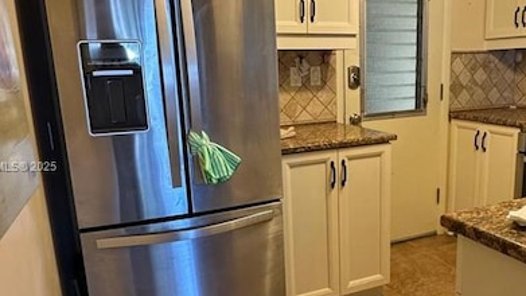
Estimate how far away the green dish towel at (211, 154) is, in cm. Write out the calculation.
Opposite edges: (188, 135), (238, 168)
True size ≈ 23.5 cm
Apparent size = √((238 - 188)² + (168 - 135)²) = 60 px
Focal length ≈ 460 px
Distance from the camera = focal length · true size / apparent size = 460 · 23.5 / 60 = 180.2 cm
